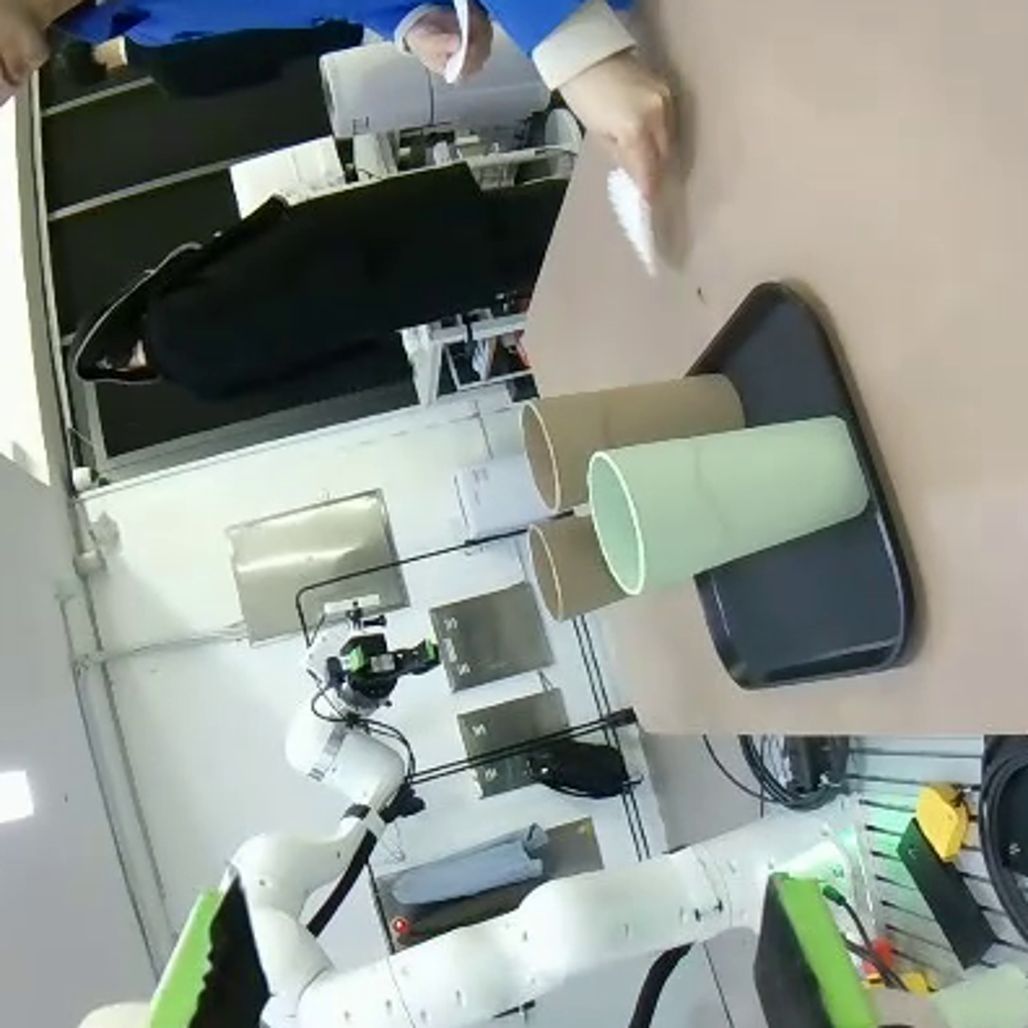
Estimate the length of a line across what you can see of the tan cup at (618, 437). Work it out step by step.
True size ≈ 16.6 cm
Edge pixels: (531, 462), (738, 403)
Size in the image = √((738 − 531)² + (462 − 403)²) = 215 px
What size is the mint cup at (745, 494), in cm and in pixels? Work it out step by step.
True size ≈ 17.0 cm
Edge pixels: (595, 528), (861, 469)
Size in the image = √((861 − 595)² + (528 − 469)²) = 272 px
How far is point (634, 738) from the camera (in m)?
4.108
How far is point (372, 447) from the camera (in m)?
4.532
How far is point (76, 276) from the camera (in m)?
4.192
